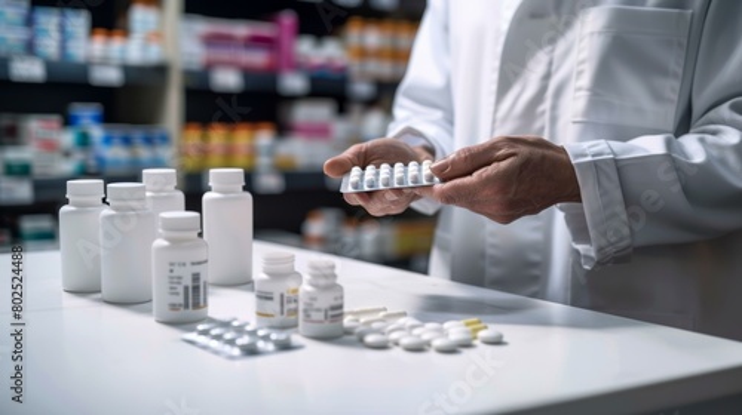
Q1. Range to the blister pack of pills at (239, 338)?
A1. Around 3.5 feet.

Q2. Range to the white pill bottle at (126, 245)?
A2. Around 4.0 feet.

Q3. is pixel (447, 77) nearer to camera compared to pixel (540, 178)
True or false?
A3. False.

